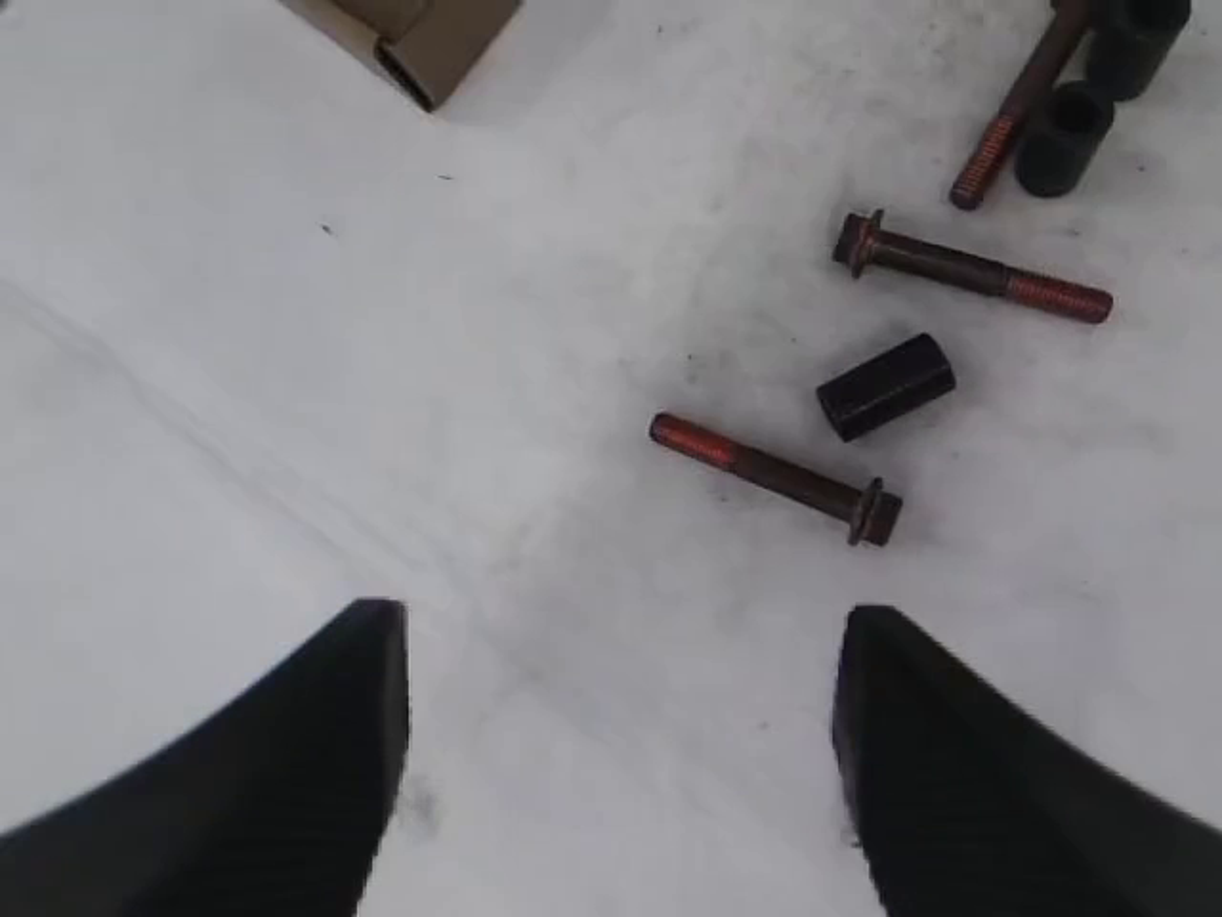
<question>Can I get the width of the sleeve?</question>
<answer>1.7 centimetres.</answer>
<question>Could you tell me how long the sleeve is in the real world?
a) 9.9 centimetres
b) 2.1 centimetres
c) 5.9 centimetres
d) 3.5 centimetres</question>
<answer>d)</answer>
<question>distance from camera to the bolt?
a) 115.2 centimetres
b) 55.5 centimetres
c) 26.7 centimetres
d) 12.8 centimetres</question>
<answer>c)</answer>
